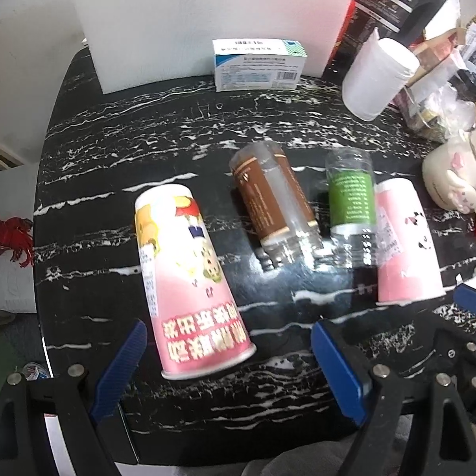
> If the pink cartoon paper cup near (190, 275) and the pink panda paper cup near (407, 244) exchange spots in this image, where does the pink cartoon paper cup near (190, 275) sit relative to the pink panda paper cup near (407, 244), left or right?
right
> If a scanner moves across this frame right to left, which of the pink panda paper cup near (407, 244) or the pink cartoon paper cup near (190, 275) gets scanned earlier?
the pink panda paper cup
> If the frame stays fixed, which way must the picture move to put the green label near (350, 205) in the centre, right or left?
left
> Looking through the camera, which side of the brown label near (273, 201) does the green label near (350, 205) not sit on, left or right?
left
